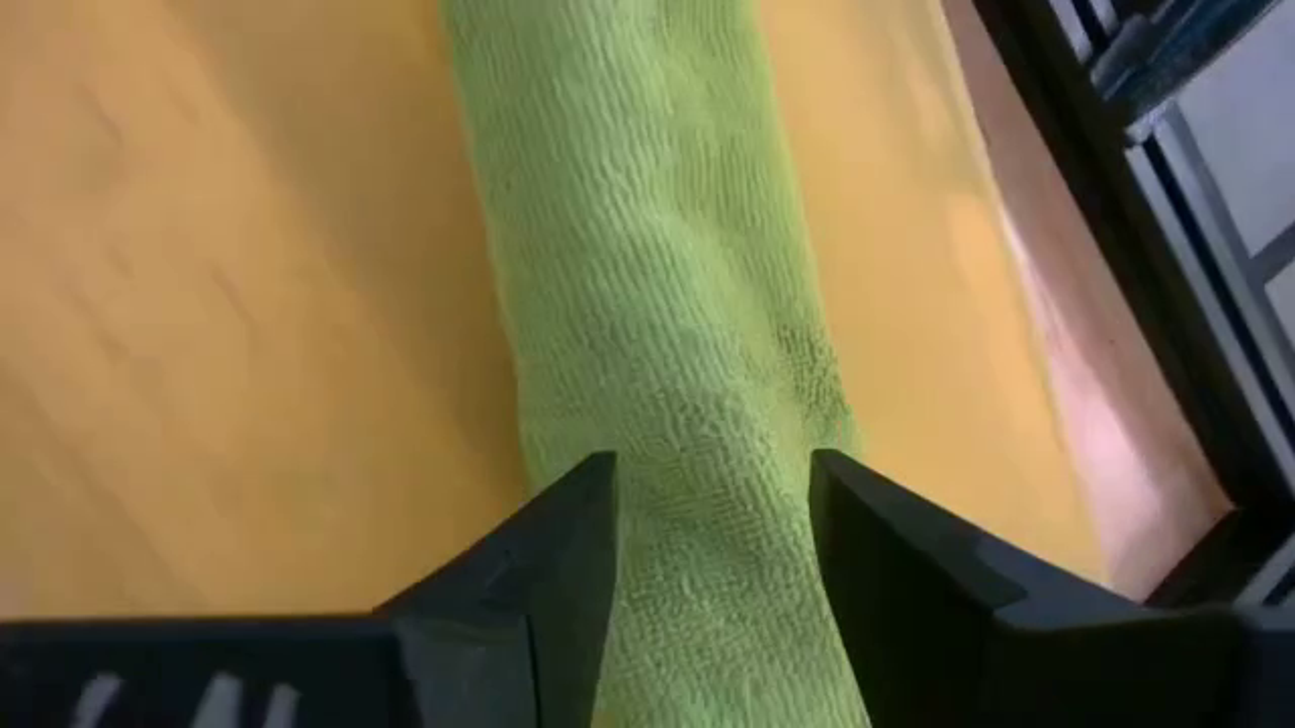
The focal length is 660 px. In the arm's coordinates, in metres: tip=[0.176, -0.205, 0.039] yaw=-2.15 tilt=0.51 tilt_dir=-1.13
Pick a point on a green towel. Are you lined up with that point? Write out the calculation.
Green towel: at (654, 265)
Going straight down, the gripper lands at: (687, 471)
Offset right in the image ≈ -0.006 m
Offset up in the image ≈ 0.039 m
Image right, in the arm's axes = (cos(yaw), sin(yaw)) = (cos(-2.15), sin(-2.15)) = (-0.547, -0.837)
Image up, in the arm's axes = (-sin(yaw), cos(yaw)) = (0.837, -0.547)
Move = offset right × image right + offset up × image up = -0.006 × (-0.547, -0.837) + 0.039 × (0.837, -0.547) = (0.036, -0.016) m
Goal = tip + move = (0.176, -0.205) + (0.036, -0.016) = (0.212, -0.221) m
Length of the move = √(0.036² + (-0.016)²) = 0.039 m
Lined up (within 0.02 m)? 0.039 ≥ 0.02, so no
